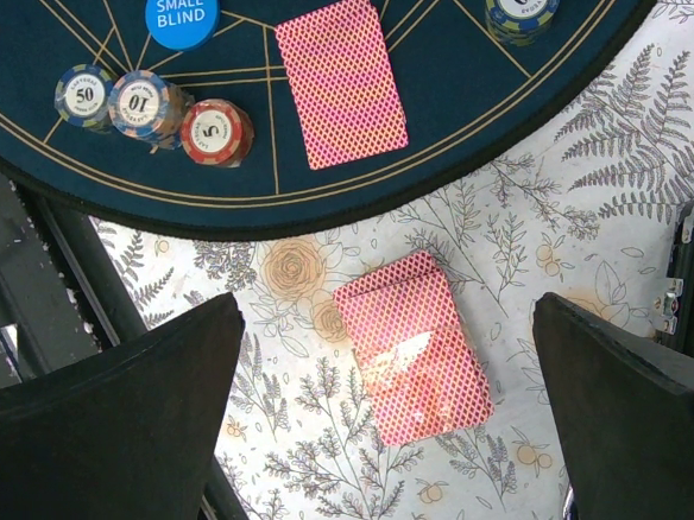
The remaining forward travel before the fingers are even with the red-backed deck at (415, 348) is 59 millimetres.
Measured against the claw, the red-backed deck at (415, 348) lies right.
